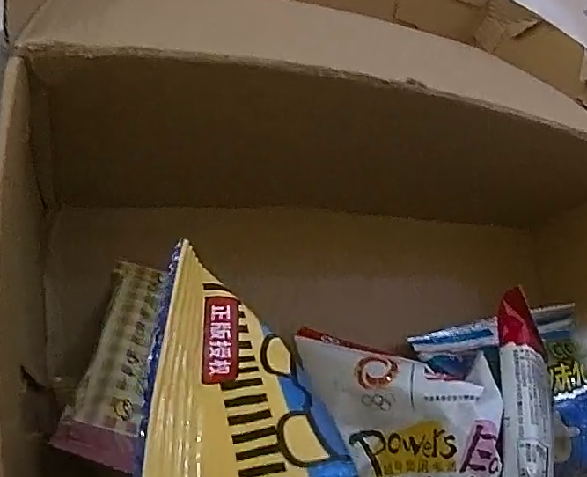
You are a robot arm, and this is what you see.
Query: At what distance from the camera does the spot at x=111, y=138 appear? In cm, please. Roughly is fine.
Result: About 18 cm.
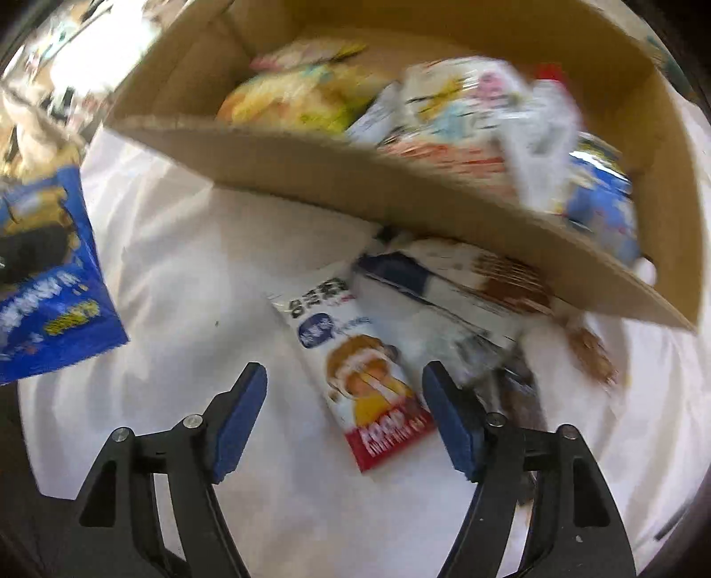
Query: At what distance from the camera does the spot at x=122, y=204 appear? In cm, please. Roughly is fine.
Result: About 18 cm.
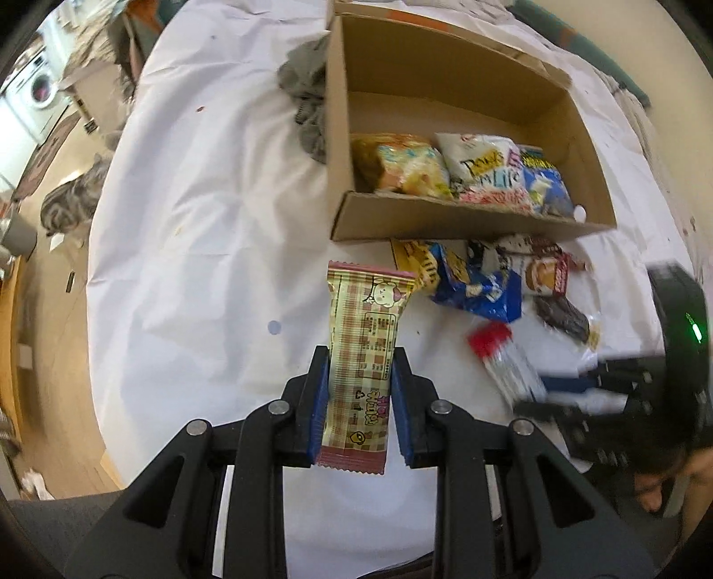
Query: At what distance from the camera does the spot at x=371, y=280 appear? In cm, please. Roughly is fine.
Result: About 12 cm.
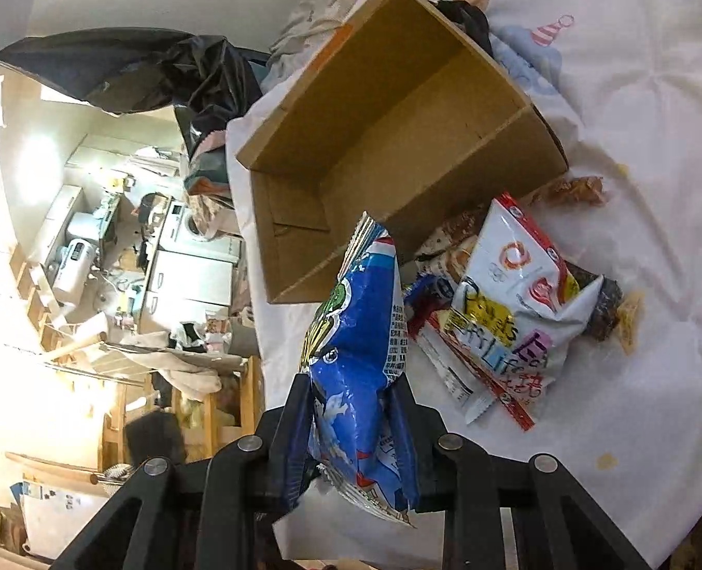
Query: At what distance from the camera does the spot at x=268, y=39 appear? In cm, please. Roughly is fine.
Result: About 123 cm.
